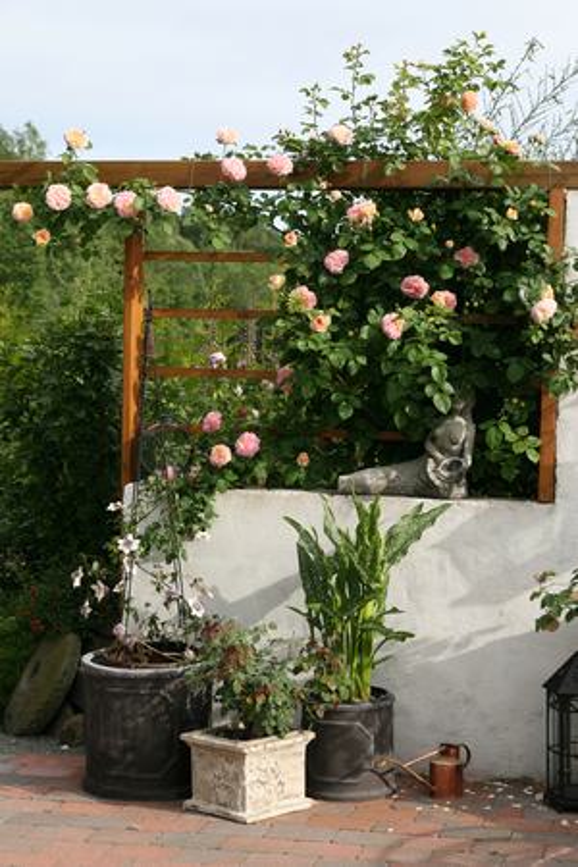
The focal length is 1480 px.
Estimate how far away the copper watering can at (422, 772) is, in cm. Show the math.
Opposite edges: (373, 769), (466, 769)
Actual span ~ 36.2 cm
Apparent span = 466 - 373 = 93 px
Distance from the camera = focal length * actual span / apparent span = 1480 * 36.2 / 93 = 576.1 cm
